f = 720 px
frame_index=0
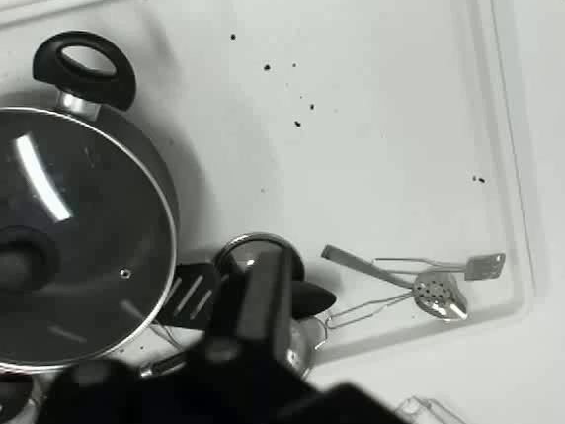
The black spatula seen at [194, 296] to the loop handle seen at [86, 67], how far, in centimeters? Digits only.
25.1
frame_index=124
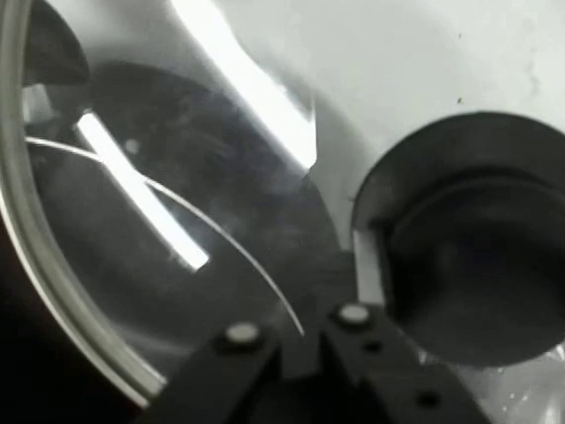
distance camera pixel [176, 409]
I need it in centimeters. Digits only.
10.3
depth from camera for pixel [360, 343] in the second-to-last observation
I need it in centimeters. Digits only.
81.0
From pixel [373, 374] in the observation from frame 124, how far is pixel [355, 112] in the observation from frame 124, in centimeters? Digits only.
28.7
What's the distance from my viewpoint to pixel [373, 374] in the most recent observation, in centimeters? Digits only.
10.4
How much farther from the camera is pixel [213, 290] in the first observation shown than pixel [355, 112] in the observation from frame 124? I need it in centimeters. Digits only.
37.4
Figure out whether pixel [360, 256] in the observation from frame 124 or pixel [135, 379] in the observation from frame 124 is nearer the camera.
pixel [360, 256] in the observation from frame 124
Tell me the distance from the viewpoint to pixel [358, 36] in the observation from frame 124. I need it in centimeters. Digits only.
35.6
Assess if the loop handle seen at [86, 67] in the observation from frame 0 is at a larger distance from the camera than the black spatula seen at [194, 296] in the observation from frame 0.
no
